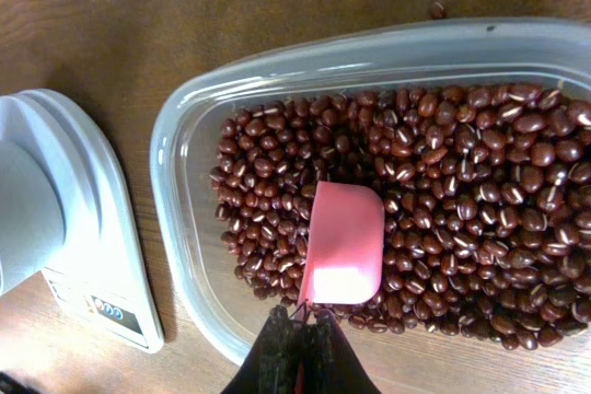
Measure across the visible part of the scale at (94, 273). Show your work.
Physical size: about 22.5 cm
Edges: (25, 91), (137, 347)
Apparent size = sqrt((137 - 25)^2 + (347 - 91)^2) = 279 px
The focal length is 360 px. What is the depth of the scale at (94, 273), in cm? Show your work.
Depth = focal length * physical size / apparent size = 360 * 22.5 / 279 = 29.0 cm
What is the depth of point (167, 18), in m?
0.209
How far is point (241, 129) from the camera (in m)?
0.139
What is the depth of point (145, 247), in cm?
28.8
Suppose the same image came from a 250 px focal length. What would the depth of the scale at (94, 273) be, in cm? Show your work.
Depth = focal length * physical size / apparent size = 250 * 22.5 / 279 = 20.2 cm
